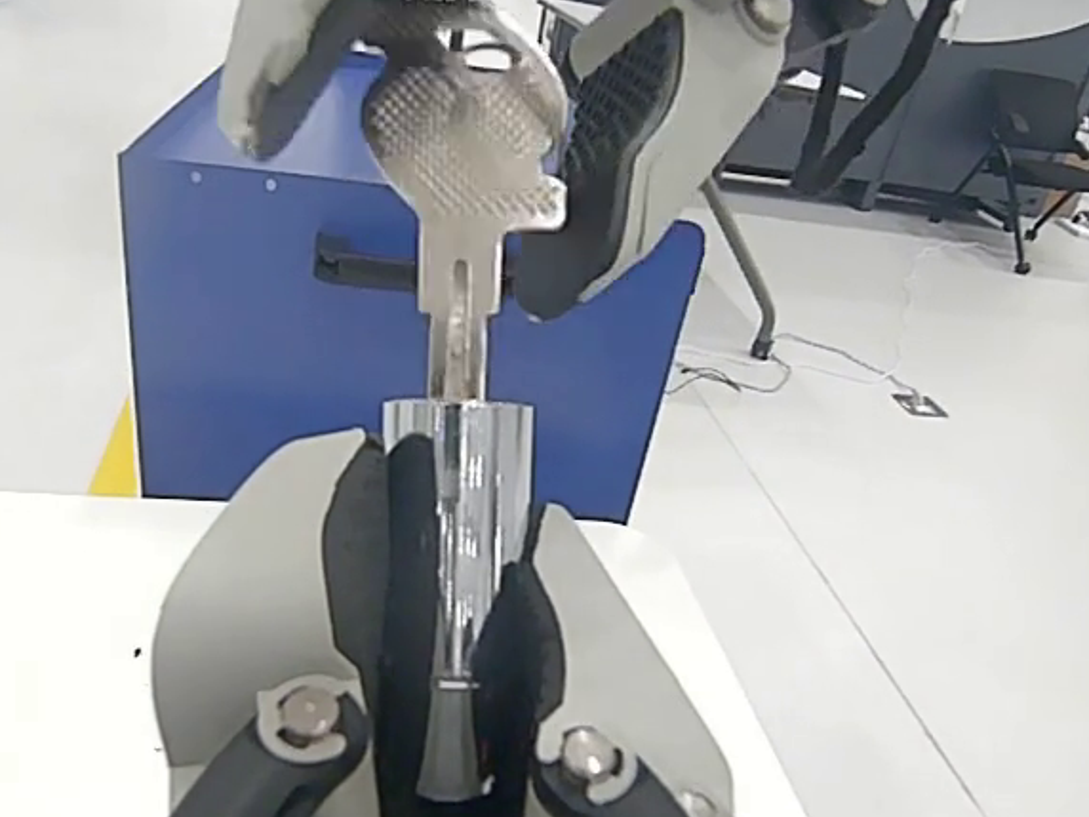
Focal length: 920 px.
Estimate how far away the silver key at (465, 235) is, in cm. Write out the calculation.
Physical size ≈ 4.9 cm
Endpoints: (465, 2), (465, 400)
Size in the image = 400 − 2 = 398 px
Distance from the camera = focal length × physical size / size in the image = 920 × 4.9 / 398 = 11.3 cm
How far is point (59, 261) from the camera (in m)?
2.506
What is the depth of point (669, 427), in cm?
224.4
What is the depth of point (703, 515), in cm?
194.5
